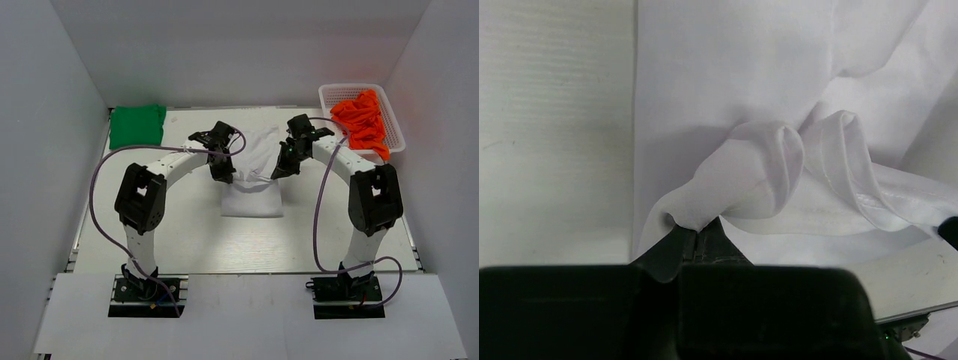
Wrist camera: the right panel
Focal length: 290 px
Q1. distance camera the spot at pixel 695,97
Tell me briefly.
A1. About 0.168 m.

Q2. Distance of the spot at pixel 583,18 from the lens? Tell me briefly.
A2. 0.134 m, roughly.

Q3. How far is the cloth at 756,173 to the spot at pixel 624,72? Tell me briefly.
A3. Roughly 0.085 m in a straight line.

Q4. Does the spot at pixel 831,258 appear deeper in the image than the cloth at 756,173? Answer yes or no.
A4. yes

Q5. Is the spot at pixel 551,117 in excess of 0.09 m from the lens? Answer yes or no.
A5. yes

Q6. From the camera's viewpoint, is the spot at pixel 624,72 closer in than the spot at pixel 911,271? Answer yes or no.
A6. yes

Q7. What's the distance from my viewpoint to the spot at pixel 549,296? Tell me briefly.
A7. I'd say 0.032 m.

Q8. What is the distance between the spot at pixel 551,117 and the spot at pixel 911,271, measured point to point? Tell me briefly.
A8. Just about 0.449 m.

